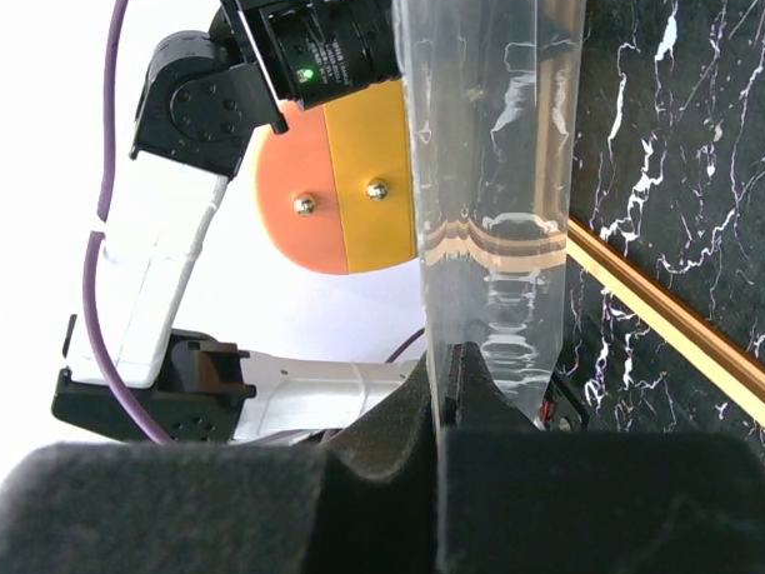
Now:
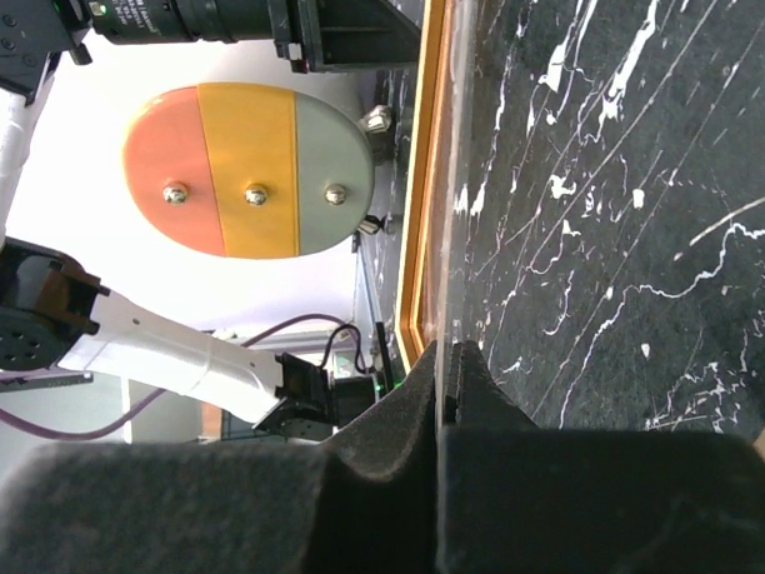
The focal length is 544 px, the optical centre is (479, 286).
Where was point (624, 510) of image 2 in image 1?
on the gripper
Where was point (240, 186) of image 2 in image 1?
[362, 184]
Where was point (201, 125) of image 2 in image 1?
[326, 123]
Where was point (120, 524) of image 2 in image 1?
on the gripper
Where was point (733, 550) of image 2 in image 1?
on the gripper
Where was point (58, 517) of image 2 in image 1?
on the gripper
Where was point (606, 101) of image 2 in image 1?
out of view
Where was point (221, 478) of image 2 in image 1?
on the gripper
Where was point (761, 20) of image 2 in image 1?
out of view
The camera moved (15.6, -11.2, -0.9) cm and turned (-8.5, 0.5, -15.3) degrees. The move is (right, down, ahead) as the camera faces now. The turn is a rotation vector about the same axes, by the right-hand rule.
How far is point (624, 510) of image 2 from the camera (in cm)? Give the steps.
Match in image 1: it moves with the camera, so can't triangulate
Depth ≈ 3.1 cm
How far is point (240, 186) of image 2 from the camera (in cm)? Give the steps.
Match in image 1: (362, 184)
Lens distortion: small
Without the rotation = (362, 184) rotated by (8.5, -0.5, 15.3) degrees = (395, 68)
Shift in x = 395 - 240 = 155 px
Pixels from centre = 395 - 479 = -84 px
Depth = (focal length · move right - pixels from centre · move ahead) / shift = (544 · 15.6 - (-84) · (-0.9)) / 155 = (8486.4 - 75.6) / 155 = 8410.8 / 155 = 54.3 cm
